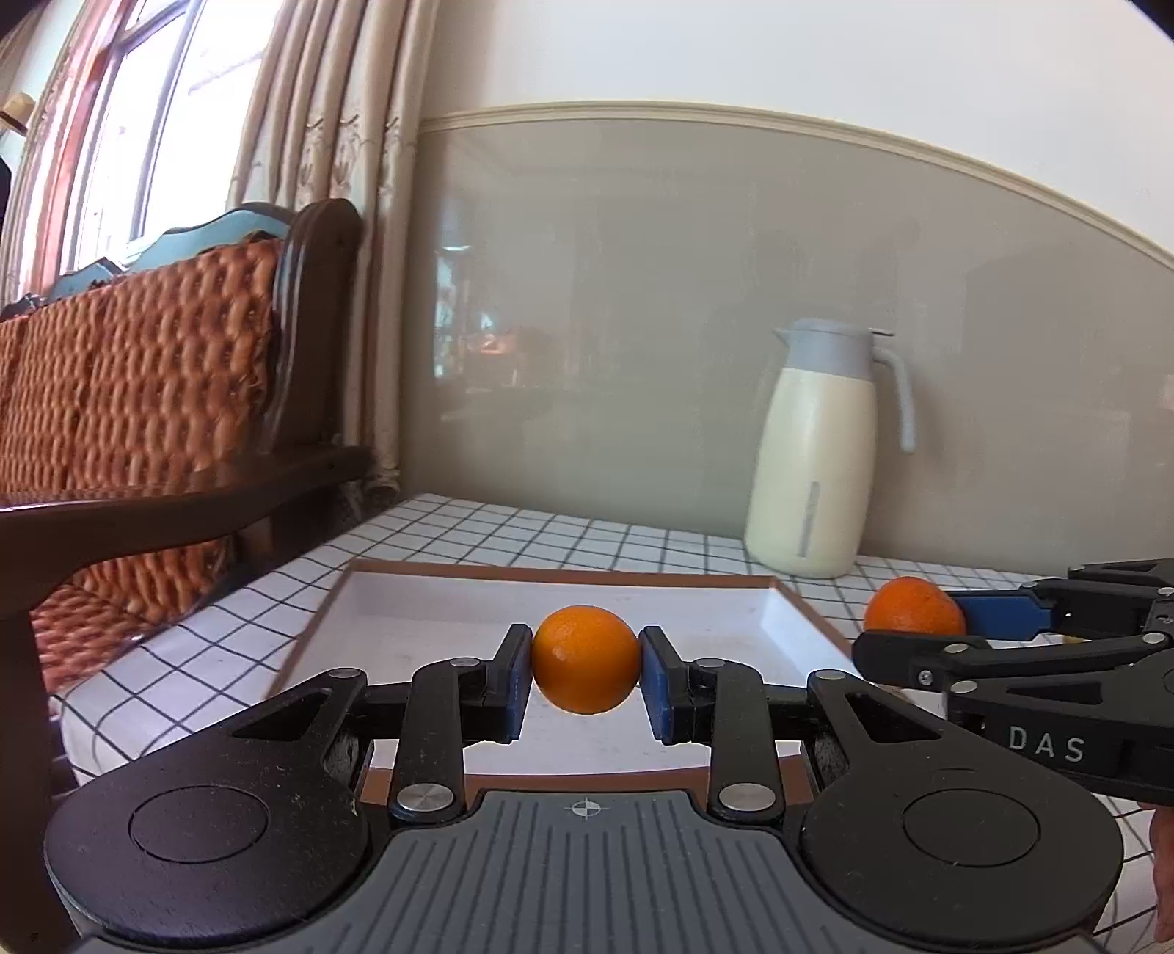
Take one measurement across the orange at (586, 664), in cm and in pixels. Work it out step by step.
Real size ≈ 2.8 cm
Edge pixels: (586, 605), (586, 714)
Size in the image = 714 - 605 = 109 px
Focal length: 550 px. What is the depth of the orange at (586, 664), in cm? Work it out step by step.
Depth = focal length × real size / size in the image = 550 × 2.8 / 109 = 14.1 cm
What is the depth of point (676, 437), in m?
0.685
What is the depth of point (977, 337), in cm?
56.7
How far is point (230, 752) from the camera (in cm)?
6.1
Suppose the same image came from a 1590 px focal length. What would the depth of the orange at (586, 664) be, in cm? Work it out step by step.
Depth = focal length × real size / size in the image = 1590 × 2.8 / 109 = 40.8 cm
